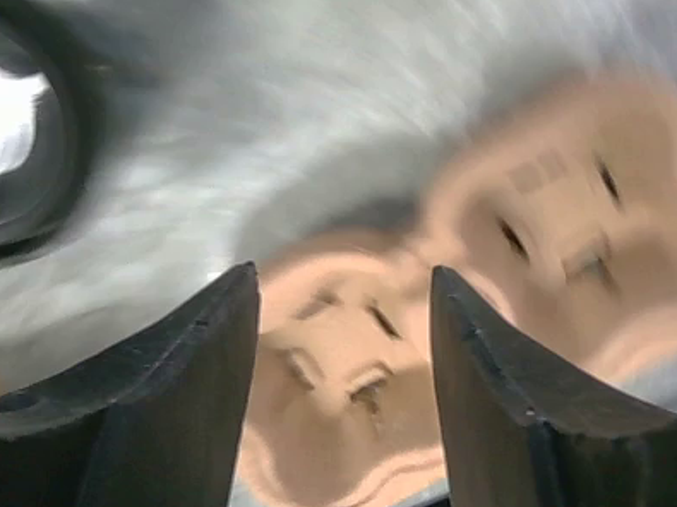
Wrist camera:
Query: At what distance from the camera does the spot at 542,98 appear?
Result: 272 millimeters
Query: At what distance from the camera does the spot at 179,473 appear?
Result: 95 millimeters
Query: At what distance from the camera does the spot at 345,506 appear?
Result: 271 millimeters
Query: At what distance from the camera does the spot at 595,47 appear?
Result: 265 millimeters
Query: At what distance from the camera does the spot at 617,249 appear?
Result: 250 millimeters
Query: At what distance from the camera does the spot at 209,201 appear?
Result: 293 millimeters
